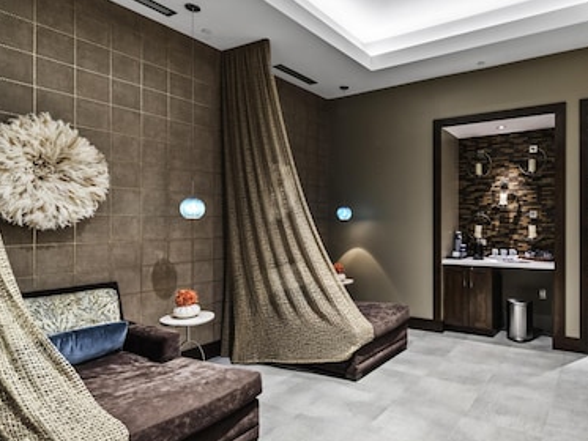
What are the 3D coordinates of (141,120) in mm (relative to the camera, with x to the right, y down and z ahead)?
(-1254, -838, 3723)

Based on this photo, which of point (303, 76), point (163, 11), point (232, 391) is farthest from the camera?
point (303, 76)

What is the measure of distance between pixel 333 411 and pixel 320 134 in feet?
12.7

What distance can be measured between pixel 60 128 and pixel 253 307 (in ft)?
6.83

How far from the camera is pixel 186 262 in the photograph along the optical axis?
13.2 feet

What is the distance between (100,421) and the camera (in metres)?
1.84

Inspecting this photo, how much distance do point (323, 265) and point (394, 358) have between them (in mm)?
1200

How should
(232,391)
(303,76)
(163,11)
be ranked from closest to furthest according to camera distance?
1. (232,391)
2. (163,11)
3. (303,76)

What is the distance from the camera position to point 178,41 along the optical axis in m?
4.03

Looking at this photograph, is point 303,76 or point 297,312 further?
point 303,76

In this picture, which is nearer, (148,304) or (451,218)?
(148,304)

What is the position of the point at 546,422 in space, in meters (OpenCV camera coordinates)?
(1.68, 1.35, 2.51)

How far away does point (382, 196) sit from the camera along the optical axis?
533 cm

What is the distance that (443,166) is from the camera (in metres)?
4.95

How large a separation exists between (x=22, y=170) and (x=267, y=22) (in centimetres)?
222

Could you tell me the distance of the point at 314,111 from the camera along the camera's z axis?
568 centimetres

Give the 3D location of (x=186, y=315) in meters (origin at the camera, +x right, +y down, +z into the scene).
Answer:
(-0.82, 0.76, 3.38)

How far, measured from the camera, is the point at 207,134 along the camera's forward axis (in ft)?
13.9

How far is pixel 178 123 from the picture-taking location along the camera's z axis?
13.2ft

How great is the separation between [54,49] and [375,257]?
389 cm

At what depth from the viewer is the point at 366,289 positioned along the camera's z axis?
5.47m

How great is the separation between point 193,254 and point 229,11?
2.15 m

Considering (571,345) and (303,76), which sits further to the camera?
(303,76)
